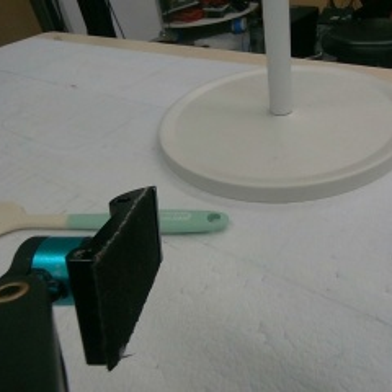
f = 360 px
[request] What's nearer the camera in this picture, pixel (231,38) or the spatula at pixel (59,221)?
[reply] spatula at pixel (59,221)
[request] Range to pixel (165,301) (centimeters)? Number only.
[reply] 18.1
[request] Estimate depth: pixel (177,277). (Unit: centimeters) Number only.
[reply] 19.2
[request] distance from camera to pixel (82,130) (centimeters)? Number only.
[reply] 35.3
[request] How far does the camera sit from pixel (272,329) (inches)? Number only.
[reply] 6.2
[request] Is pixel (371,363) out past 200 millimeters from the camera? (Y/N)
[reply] N
